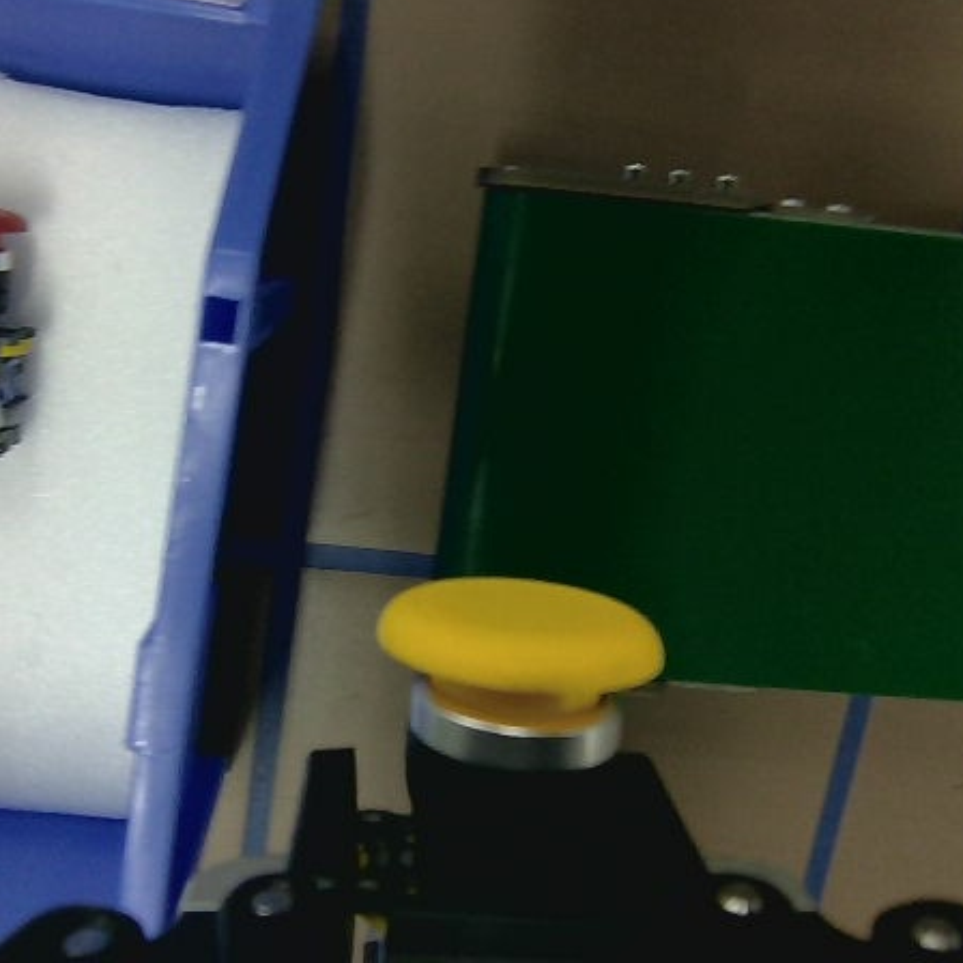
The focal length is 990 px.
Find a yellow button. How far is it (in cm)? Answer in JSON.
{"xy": [499, 635], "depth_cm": 15.2}
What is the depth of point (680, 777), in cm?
40.9
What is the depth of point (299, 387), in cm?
36.4
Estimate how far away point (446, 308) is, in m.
0.364
